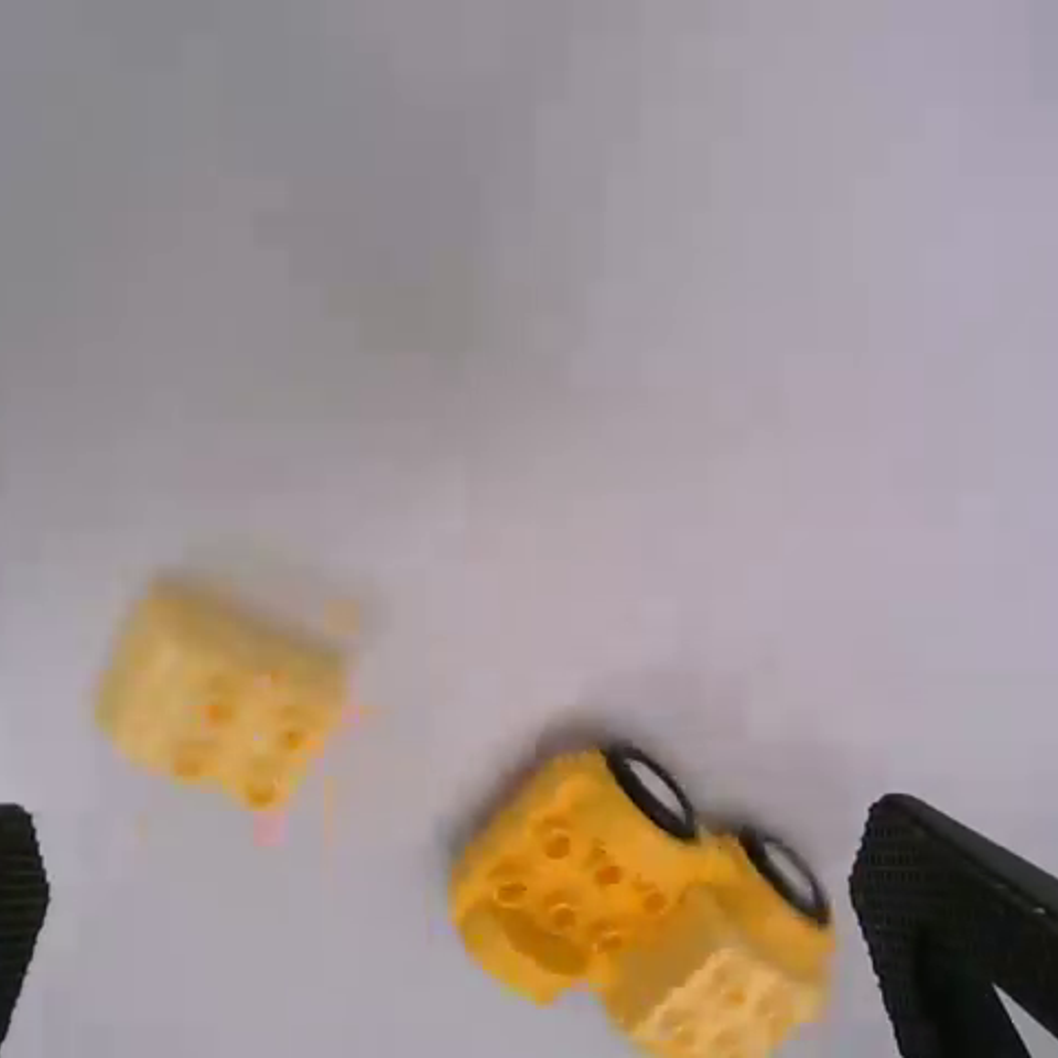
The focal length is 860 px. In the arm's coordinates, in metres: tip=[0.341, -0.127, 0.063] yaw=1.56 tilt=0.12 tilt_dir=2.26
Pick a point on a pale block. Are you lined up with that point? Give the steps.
Pale block: at (219, 697)
Where the gripper would land: (409, 542)
Gap right in the image: about -0.038 m
Gap up in the image: about -0.021 m
Image right, in the arm's axes = (cos(yaw), sin(yaw)) = (cos(1.56), sin(1.56)) = (0.011, 1.000)
Image up, in the arm's axes = (-sin(yaw), cos(yaw)) = (-1.000, 0.011)
Move = gap right * image right + gap up * image up = -0.038 * (0.011, 1.000) + (-0.021) * (-1.000, 0.011) = (0.021, -0.038) m
Goal = tip + move = (0.341, -0.127) + (0.021, -0.038) = (0.362, -0.165) m
Distance to move = sqrt(0.021^2 + (-0.038)^2) = 0.043 m
Lined up (within 0.02 m)? 0.043 >= 0.02, so no
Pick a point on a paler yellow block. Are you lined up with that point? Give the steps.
Paler yellow block: at (710, 999)
Where the gripper would land: (409, 542)
Gap right in the image: about 0.062 m
Gap up in the image: about -0.097 m
Image right, in the arm's axes = (cos(yaw), sin(yaw)) = (cos(1.56), sin(1.56)) = (0.011, 1.000)
Image up, in the arm's axes = (-sin(yaw), cos(yaw)) = (-1.000, 0.011)
Move = gap right * image right + gap up * image up = 0.062 * (0.011, 1.000) + (-0.097) * (-1.000, 0.011) = (0.098, 0.061) m
Goal = tip + move = (0.341, -0.127) + (0.098, 0.061) = (0.439, -0.066) m
Distance to move = sqrt(0.098^2 + 0.061^2) = 0.115 m
Lined up (within 0.02 m)? 0.115 >= 0.02, so no
